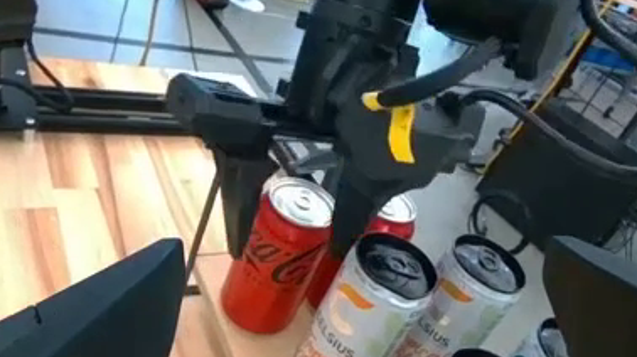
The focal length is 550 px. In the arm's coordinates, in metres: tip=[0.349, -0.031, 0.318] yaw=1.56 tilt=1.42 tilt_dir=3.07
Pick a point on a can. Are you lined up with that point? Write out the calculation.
Can: at (374, 303)
Where the gripper would land if lowered straight down: below the picture
Error right in the picture: about 0.072 m
Error up in the picture: about 0.147 m
Picture right, in the arm's axes = (cos(yaw), sin(yaw)) = (cos(1.56), sin(1.56)) = (0.011, 1.000)
Picture up, in the arm's axes = (-sin(yaw), cos(yaw)) = (-1.000, 0.011)
Move = error right * picture right + error up * picture up = 0.072 * (0.011, 1.000) + 0.147 * (-1.000, 0.011) = (-0.146, 0.074) m
Target = tip + move = (0.349, -0.031) + (-0.146, 0.074) = (0.203, 0.043) m
Length of the move = sqrt((-0.146)^2 + 0.074^2) = 0.164 m
Lined up (within 0.02 m)? 0.164 >= 0.02, so no
